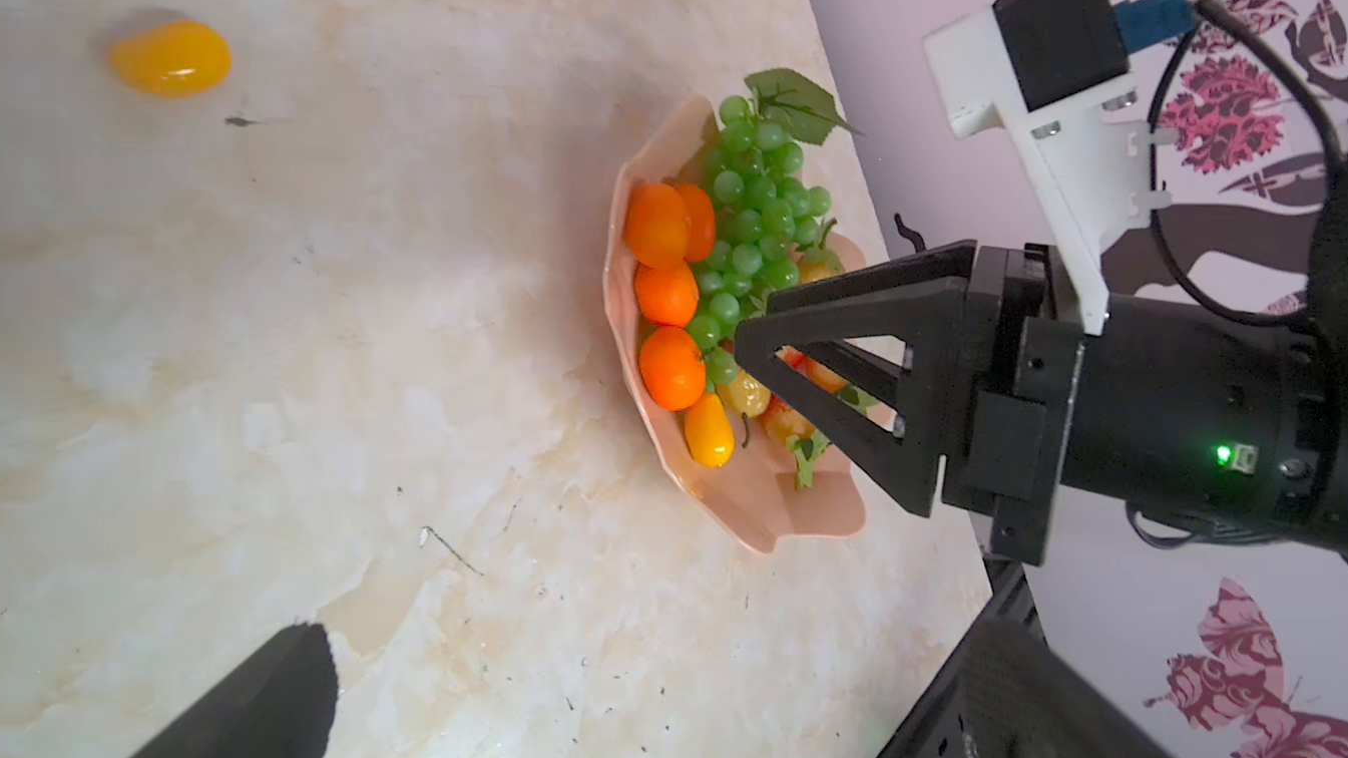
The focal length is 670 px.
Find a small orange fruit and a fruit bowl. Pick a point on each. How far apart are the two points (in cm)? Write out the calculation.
Small orange fruit: pixel (669, 357), depth ≈ 36.4 cm
Fruit bowl: pixel (750, 495), depth ≈ 38.2 cm
Gap in the image plane ≈ 8.8 cm
Depth gap = 38.2 - 36.4 = 1.8 cm
Total distance = √(gap in the image plane² + depth gap²) = √(8.8² + 1.8²) = 9.0 cm
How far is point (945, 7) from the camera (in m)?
0.698
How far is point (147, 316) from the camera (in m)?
0.237
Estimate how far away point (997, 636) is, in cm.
8.7
